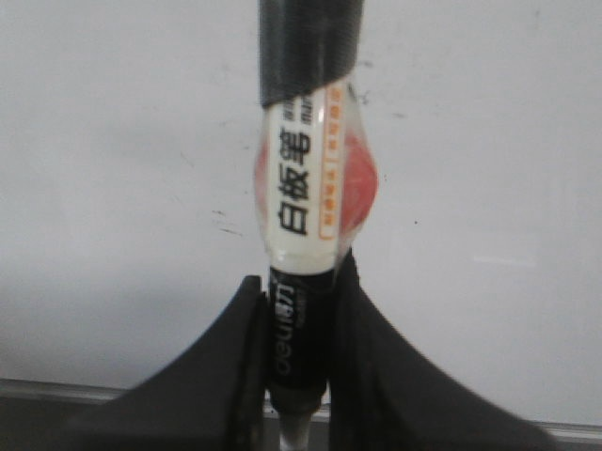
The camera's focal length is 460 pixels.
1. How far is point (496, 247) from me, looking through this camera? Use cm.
25.5 cm or so.
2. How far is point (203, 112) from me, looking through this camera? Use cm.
22.9 cm or so.
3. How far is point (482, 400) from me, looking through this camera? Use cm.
6.7 cm or so.
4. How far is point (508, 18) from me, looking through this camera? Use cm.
20.0 cm or so.
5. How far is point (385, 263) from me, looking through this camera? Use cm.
26.8 cm or so.
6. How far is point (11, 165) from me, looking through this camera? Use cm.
25.3 cm or so.
